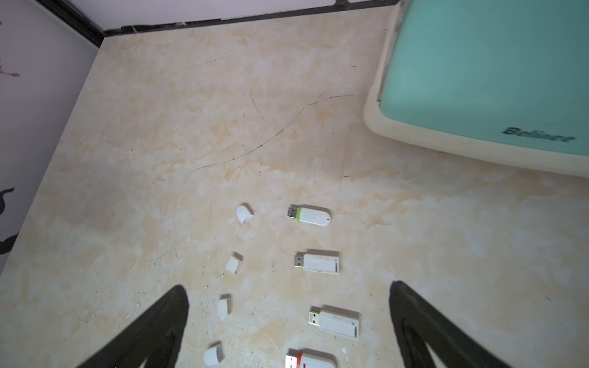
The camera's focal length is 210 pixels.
1. The white usb drive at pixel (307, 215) left of gripper?
Options: No | Yes
No
2. From the small white cap at pixel (244, 213), is the gripper toward the right or left edge of the image?
Options: left | right
right
